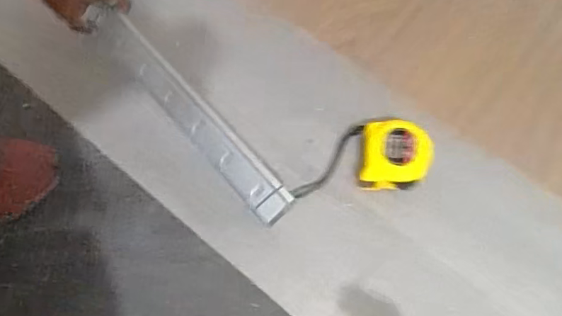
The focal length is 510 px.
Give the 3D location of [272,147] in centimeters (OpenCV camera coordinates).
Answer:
(-1.0, -1.4, 64.6)

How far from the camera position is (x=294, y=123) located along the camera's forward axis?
26.10 inches

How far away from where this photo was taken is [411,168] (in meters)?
0.568

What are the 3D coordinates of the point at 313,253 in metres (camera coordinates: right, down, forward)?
(0.037, 0.108, 0.577)

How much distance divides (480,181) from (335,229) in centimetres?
18.5

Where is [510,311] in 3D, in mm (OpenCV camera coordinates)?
(247, 165, 546)

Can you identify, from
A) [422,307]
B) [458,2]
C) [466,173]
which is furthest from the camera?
[458,2]

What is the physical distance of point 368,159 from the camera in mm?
582

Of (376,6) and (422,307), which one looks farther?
(376,6)

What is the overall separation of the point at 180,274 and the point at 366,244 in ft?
0.715

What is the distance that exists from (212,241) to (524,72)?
0.452 metres

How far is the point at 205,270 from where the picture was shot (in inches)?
22.89

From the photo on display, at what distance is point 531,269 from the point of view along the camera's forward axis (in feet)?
1.854

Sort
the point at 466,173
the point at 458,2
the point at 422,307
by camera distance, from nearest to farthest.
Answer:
1. the point at 422,307
2. the point at 466,173
3. the point at 458,2

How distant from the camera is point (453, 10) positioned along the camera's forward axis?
705 mm

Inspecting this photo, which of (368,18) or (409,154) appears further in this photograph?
(368,18)

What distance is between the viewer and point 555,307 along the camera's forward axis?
54.7cm

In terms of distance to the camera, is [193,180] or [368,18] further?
[368,18]

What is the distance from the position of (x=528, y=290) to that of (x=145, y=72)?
49.5 cm

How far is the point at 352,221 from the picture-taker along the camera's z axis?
59.0 cm

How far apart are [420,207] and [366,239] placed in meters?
0.075

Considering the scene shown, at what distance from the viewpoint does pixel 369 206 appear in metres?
0.597

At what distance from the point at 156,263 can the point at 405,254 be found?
289mm
